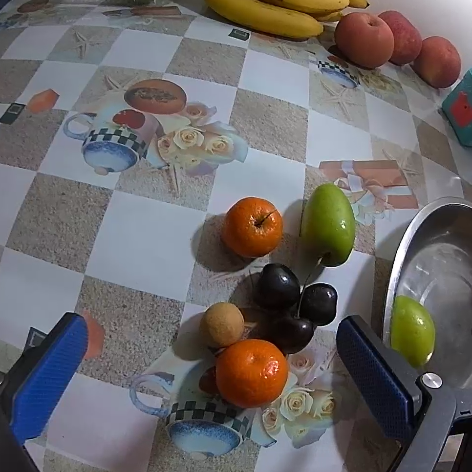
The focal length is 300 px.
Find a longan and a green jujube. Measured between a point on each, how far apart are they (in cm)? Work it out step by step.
Longan: at (222, 324), depth: about 15.6 cm
Green jujube: at (329, 224), depth: about 17.3 cm
Offset in the image plane: about 8.6 cm
Depth offset = 17.3 - 15.6 = 1.7 cm
Straight-line distance = sqrt(offset in the image plane^2 + depth offset^2) = sqrt(8.6^2 + 1.7^2) = 8.8 cm
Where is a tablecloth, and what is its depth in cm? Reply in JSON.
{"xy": [132, 235], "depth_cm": 19.1}
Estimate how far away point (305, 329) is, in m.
0.16
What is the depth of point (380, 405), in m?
0.07
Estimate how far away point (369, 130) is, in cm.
25.0
